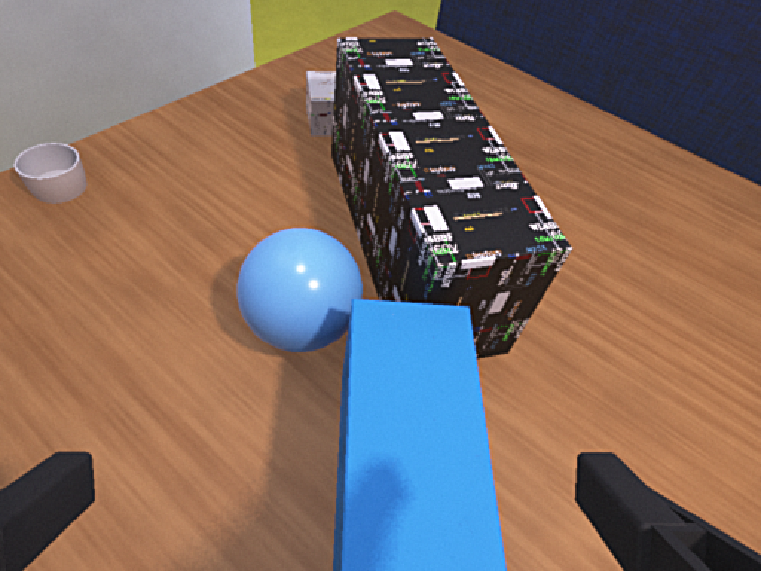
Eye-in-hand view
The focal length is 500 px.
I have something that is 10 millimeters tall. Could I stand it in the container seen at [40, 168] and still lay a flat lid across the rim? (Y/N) Y.
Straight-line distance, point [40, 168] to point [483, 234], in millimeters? About 307 millimeters.
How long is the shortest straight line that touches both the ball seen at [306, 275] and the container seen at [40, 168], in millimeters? About 149 millimeters.
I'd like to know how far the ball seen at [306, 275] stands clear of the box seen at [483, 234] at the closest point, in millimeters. About 17 millimeters.
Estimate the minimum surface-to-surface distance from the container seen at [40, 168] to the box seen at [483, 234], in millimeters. About 174 millimeters.
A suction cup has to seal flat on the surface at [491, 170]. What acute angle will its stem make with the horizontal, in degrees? About 90°.
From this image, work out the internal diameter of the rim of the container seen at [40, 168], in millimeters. About 35 millimeters.
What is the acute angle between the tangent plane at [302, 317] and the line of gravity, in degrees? About 28°.
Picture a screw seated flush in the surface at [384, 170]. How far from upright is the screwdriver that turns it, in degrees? About 90°.
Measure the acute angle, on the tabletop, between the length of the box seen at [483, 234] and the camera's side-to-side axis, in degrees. About 75°.
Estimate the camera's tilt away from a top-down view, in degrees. About 39°.
